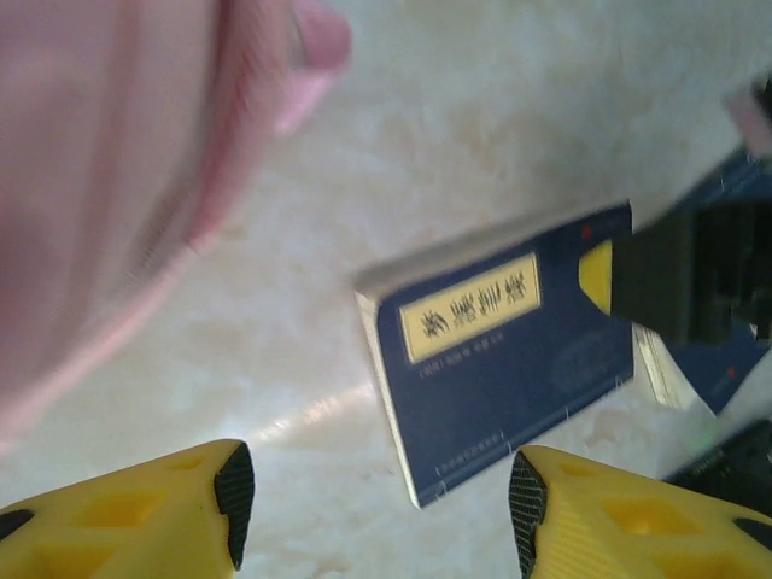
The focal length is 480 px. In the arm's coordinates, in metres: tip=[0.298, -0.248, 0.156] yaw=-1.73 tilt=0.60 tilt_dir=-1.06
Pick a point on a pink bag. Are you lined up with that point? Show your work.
Pink bag: at (142, 107)
Going straight down, the gripper lands at: (239, 342)
Gap right in the picture ≈ -0.036 m
Gap up in the picture ≈ 0.098 m
Picture right, in the arm's axes = (cos(yaw), sin(yaw)) = (cos(-1.73), sin(-1.73)) = (-0.159, -0.987)
Picture up, in the arm's axes = (-sin(yaw), cos(yaw)) = (0.987, -0.159)
Move = gap right × picture right + gap up × picture up = -0.036 × (-0.159, -0.987) + 0.098 × (0.987, -0.159) = (0.102, 0.020) m
New position = tip + move = (0.298, -0.248) + (0.102, 0.020) = (0.400, -0.228) m
Distance to move = √(0.102² + 0.020²) = 0.104 m
Lined up (within 0.02 m)? 0.104 ≥ 0.02, so no
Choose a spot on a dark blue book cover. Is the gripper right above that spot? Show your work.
Dark blue book cover: at (717, 370)
Going straight down, the gripper lands at: (239, 342)
Gap right in the picture ≈ 0.320 m
Gap up in the picture ≈ -0.042 m
Picture right, in the arm's axes = (cos(yaw), sin(yaw)) = (cos(-1.73), sin(-1.73)) = (-0.159, -0.987)
Picture up, in the arm's axes = (-sin(yaw), cos(yaw)) = (0.987, -0.159)
Move = gap right × picture right + gap up × picture up = 0.320 × (-0.159, -0.987) + (-0.042) × (0.987, -0.159) = (-0.092, -0.309) m
New position = tip + move = (0.298, -0.248) + (-0.092, -0.309) = (0.206, -0.557) m
Distance to move = √((-0.092)² + (-0.309)²) = 0.322 m
Lined up (within 0.02 m)? 0.322 ≥ 0.02, so no
